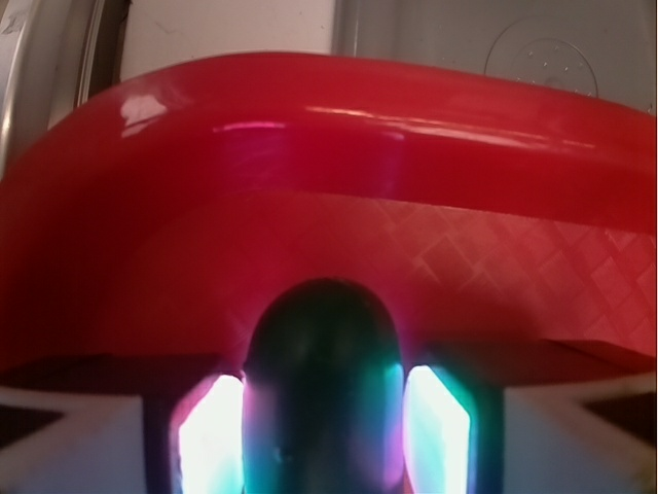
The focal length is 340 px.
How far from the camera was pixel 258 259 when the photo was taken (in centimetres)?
6.4

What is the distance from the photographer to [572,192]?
5.9 cm

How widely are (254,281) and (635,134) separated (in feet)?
0.236

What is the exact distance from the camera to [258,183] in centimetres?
6.3

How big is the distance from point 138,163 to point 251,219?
2.1 centimetres

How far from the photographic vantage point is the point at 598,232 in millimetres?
65

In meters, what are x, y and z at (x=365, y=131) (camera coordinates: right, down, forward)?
(0.008, -0.018, 0.051)

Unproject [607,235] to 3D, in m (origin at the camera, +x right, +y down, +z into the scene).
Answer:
(0.060, -0.003, 0.065)

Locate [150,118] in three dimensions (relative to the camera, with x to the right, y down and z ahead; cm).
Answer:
(-2.5, -2.0, 5.1)

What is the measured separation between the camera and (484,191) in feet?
0.197

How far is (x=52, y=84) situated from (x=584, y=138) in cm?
9.7

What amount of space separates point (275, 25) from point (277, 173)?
32 mm

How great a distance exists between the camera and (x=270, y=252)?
64 mm

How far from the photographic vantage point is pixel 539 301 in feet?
0.214

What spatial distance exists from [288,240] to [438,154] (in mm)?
30

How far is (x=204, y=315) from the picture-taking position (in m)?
0.065

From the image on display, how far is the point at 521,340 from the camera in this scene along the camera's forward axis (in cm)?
6.5

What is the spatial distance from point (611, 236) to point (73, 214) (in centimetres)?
10.2
